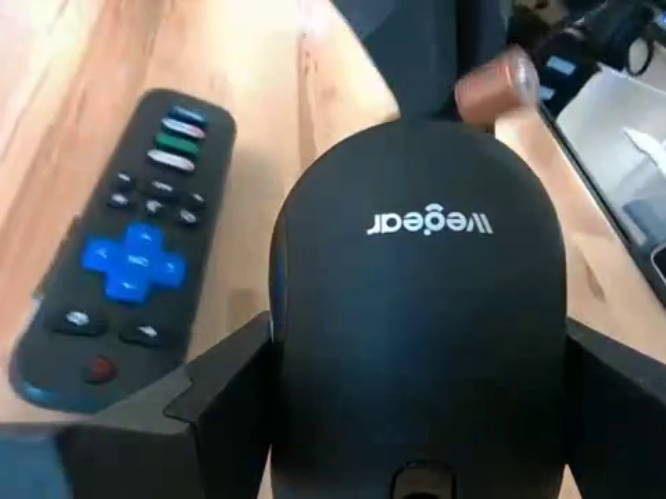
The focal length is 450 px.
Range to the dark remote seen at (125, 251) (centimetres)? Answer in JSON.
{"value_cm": 14.5}
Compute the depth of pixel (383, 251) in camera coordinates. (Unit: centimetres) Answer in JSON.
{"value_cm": 7.6}
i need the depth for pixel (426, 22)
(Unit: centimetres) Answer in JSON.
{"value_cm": 11.5}
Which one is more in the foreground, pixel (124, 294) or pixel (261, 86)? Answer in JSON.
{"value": "pixel (124, 294)"}
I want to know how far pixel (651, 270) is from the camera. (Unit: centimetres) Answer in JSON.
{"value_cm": 28.3}
